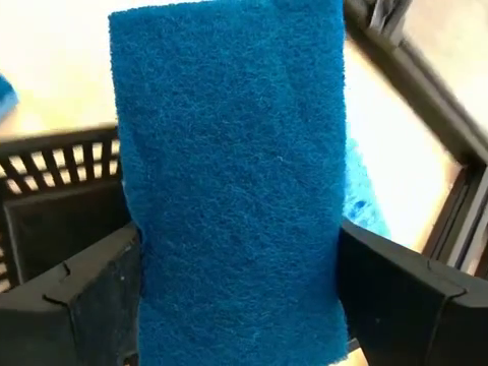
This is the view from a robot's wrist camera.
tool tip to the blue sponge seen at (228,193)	30mm.
